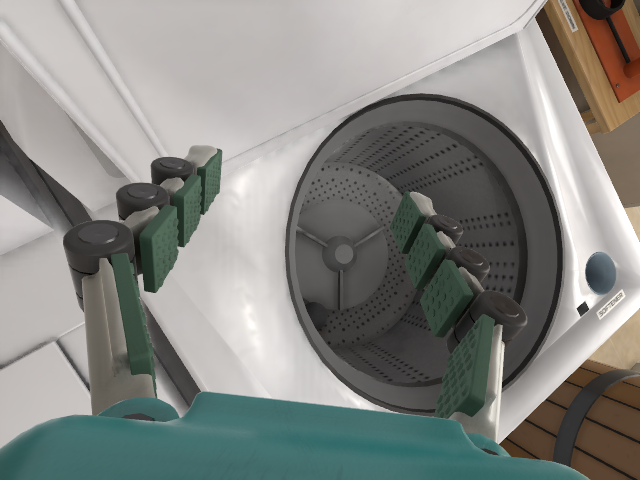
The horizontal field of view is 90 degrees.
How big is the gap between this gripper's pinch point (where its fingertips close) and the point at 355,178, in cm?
75.9

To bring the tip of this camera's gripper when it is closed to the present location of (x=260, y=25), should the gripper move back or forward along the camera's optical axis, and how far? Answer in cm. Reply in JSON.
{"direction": "forward", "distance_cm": 6.7}

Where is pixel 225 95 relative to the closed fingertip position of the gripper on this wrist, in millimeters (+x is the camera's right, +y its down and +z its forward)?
(-70, -96, 102)

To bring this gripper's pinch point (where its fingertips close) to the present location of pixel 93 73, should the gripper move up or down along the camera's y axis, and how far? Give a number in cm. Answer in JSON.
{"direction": "up", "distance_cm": 7.6}

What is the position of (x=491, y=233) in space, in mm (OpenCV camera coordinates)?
(357, -14, 665)

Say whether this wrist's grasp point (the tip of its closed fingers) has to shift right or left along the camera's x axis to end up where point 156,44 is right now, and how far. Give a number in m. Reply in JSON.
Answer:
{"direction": "left", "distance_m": 0.092}

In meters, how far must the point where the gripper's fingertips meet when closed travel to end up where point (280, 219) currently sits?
0.23

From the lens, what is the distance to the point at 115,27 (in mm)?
167

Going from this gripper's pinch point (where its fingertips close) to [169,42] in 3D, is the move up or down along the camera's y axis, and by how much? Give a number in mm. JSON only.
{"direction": "up", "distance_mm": 100}

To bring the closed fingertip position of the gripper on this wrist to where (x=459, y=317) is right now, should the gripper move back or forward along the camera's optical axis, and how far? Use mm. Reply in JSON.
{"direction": "back", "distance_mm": 36}

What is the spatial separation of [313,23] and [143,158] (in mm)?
169

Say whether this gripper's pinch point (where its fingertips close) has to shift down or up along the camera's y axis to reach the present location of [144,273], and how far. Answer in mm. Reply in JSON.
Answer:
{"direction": "down", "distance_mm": 27}

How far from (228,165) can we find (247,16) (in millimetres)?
154

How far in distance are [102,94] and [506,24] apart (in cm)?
49.0

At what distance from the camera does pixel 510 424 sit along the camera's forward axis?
0.45 m

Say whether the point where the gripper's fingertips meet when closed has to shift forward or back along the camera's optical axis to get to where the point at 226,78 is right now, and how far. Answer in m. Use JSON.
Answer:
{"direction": "forward", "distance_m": 0.088}

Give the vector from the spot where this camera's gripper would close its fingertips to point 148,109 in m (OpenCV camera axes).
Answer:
(-0.115, -0.073, 0.072)

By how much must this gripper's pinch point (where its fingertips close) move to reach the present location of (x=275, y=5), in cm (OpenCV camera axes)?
(-2.6, -13.6, 6.0)

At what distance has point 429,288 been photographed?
119mm

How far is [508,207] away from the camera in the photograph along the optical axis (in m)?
0.61
